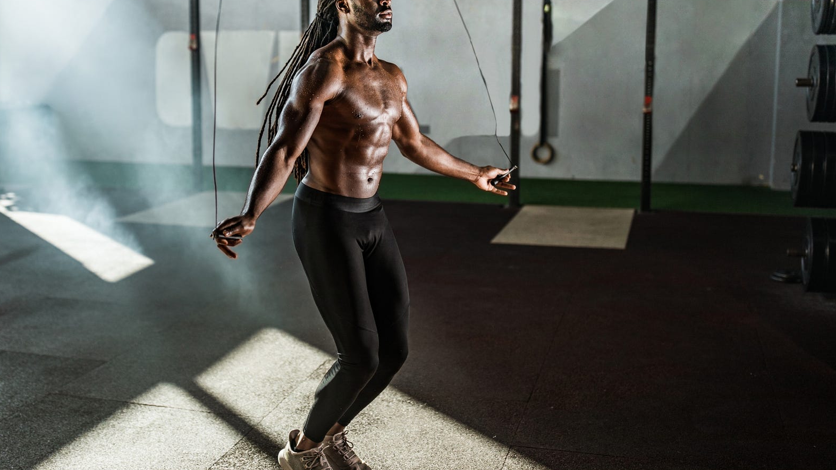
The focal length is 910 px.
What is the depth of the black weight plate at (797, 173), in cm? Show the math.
Opposite edges: (797, 132), (799, 206)
Physical span ≈ 38.6 cm
Apparent span = √((799 - 797)² + (206 - 132)²) = 74 px
Distance = focal length · physical span / apparent span = 910 · 38.6 / 74 = 474.7 cm
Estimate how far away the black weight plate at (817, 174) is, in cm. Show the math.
Opposite edges: (817, 132), (817, 207)
Physical span ≈ 38.0 cm
Apparent span = 207 - 132 = 75 px
Distance = focal length · physical span / apparent span = 910 · 38.0 / 75 = 461.1 cm
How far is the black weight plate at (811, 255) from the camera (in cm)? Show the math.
Opposite edges: (808, 220), (811, 291)
Physical span ≈ 36.3 cm
Apparent span = √((811 - 808)² + (291 - 220)²) = 71 px
Distance = focal length · physical span / apparent span = 910 · 36.3 / 71 = 465.3 cm
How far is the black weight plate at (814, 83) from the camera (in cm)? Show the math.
Opposite edges: (814, 46), (813, 121)
Physical span ≈ 38.7 cm
Apparent span = √((814 - 813)² + (121 - 46)²) = 75 px
Distance = focal length · physical span / apparent span = 910 · 38.7 / 75 = 469.6 cm
